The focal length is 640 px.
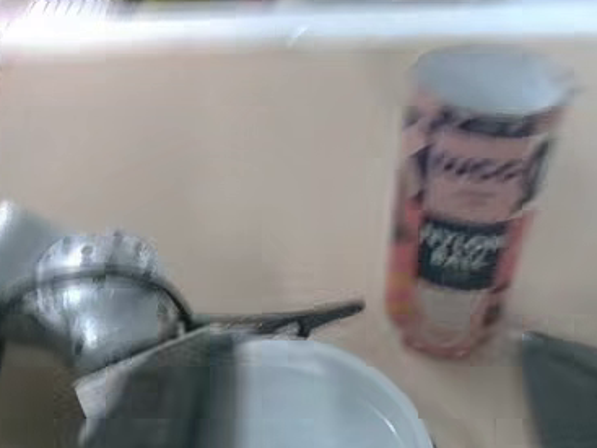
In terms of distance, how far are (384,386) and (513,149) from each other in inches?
5.96

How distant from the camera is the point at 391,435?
6.02 inches

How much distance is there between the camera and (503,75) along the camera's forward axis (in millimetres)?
305

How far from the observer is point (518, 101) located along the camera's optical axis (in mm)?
286

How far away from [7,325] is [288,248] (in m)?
0.18

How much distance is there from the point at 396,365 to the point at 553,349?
272 millimetres

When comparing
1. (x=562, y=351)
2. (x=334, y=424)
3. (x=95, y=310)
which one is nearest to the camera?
(x=562, y=351)

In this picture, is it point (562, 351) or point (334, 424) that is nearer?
point (562, 351)

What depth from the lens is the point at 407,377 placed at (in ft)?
1.13

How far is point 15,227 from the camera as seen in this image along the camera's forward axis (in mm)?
324

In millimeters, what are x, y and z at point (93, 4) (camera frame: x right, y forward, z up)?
(-315, 1029, 334)

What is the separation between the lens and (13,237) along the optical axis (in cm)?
32.2

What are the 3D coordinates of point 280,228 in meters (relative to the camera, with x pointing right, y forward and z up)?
(-0.012, 0.443, -0.004)

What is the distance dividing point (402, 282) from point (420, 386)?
0.189 ft

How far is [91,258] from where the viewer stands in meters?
0.30

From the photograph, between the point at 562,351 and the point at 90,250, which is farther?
the point at 90,250

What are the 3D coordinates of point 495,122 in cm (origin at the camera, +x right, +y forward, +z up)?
(8.2, 27.0, 4.1)

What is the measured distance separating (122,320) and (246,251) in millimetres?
143

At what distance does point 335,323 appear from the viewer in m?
0.38

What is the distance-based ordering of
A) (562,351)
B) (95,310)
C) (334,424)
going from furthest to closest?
(95,310)
(334,424)
(562,351)

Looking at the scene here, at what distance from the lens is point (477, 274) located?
318mm

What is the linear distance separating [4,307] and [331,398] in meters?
0.21
